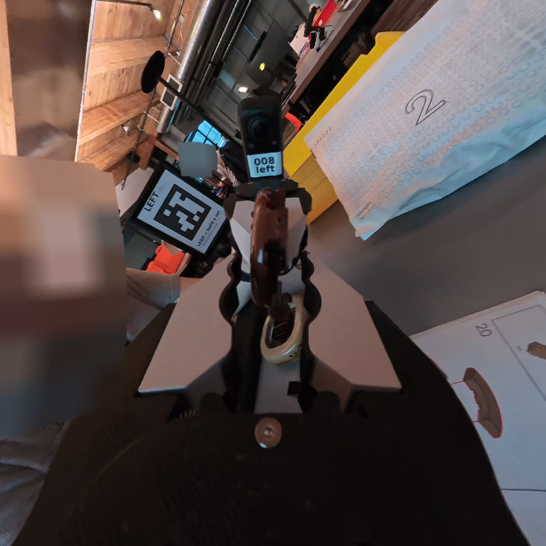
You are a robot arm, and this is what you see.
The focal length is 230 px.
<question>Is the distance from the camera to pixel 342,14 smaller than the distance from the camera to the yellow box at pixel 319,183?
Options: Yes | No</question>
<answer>No</answer>
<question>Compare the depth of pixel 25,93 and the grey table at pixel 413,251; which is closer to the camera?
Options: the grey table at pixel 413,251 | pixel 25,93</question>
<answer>the grey table at pixel 413,251</answer>
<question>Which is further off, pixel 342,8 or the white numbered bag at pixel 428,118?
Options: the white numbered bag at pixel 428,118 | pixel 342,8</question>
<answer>pixel 342,8</answer>
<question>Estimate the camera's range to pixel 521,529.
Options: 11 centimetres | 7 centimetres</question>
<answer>11 centimetres</answer>
